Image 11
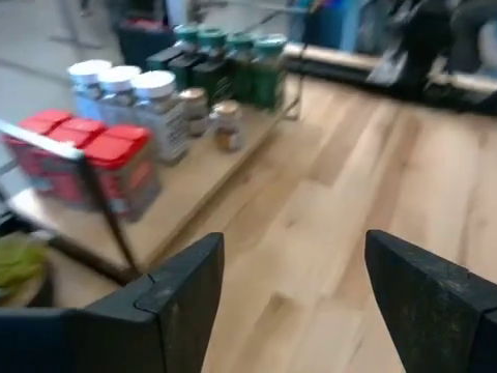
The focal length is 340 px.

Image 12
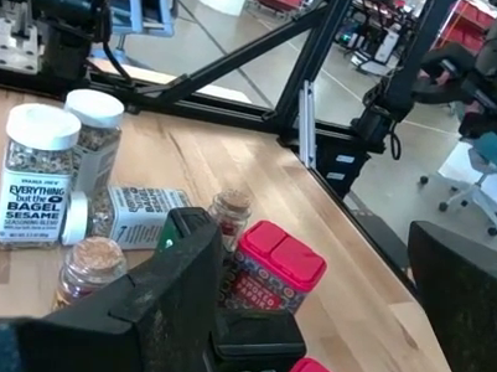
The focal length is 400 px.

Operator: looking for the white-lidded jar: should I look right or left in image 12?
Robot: left
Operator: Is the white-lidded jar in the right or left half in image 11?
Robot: left
